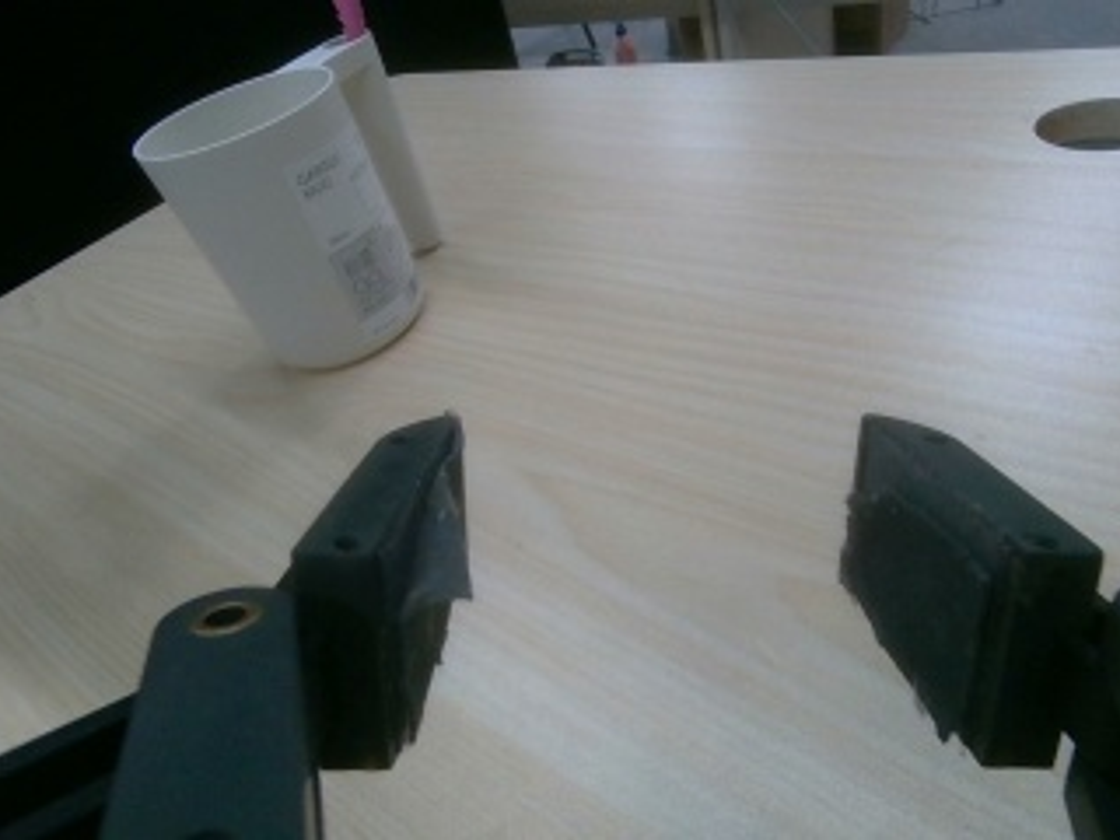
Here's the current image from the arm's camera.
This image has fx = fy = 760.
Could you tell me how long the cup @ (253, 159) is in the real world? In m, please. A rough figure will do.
I'd put the cup @ (253, 159) at 0.12 metres.
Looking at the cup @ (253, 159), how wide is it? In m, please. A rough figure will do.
It's about 0.07 metres across.
